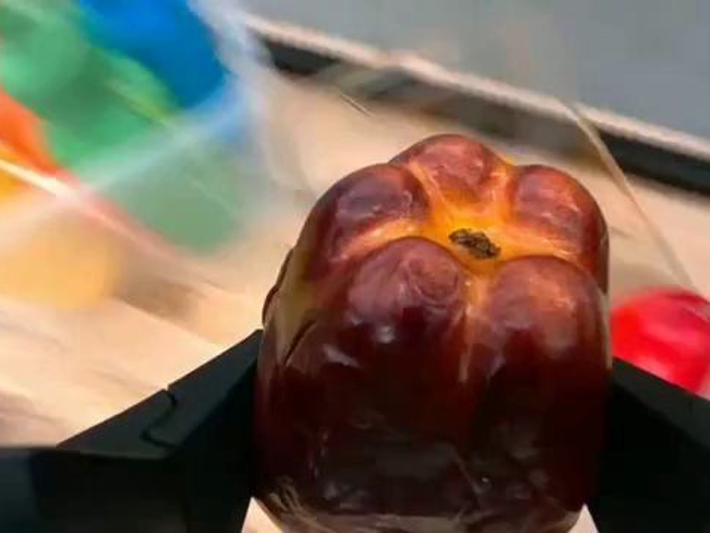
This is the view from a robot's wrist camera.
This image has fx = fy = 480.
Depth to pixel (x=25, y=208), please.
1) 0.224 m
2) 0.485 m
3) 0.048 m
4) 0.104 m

1

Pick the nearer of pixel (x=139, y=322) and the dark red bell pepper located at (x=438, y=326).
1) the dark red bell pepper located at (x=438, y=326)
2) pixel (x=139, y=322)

1

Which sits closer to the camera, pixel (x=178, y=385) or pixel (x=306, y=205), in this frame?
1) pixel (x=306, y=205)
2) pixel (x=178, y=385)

2

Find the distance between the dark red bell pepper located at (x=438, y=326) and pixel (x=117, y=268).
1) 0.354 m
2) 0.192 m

1

